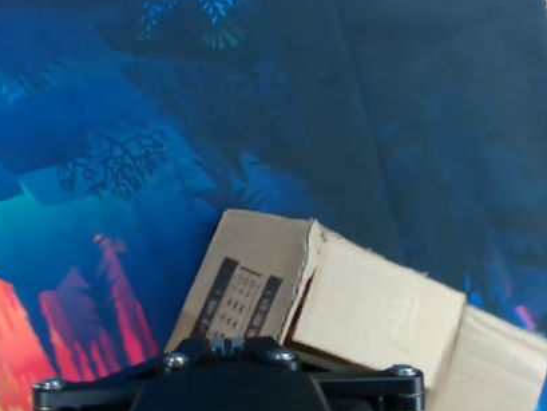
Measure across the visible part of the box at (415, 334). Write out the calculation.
Actual span ~ 22.1 cm
Edge pixels: (200, 273), (546, 372)
Span in pixels = sqrt((546 - 200)**2 + (372 - 273)**2) = 360 px
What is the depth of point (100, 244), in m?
0.41
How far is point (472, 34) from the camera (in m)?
0.53
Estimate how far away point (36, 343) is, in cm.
40.3
